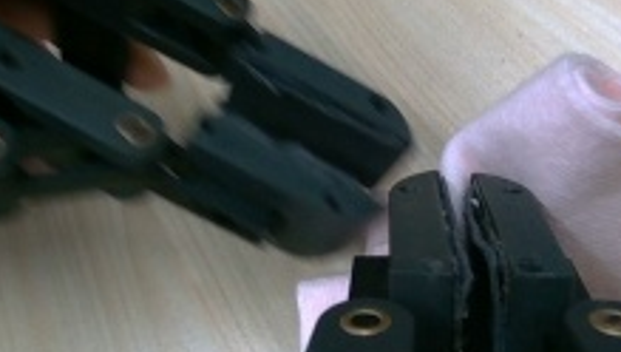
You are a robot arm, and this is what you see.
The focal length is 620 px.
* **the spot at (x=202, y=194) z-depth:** 12.0 centimetres
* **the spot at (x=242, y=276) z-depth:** 16.5 centimetres
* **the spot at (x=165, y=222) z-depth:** 18.3 centimetres
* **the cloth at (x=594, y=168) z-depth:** 8.0 centimetres
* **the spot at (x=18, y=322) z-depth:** 18.6 centimetres
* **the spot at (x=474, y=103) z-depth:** 16.2 centimetres
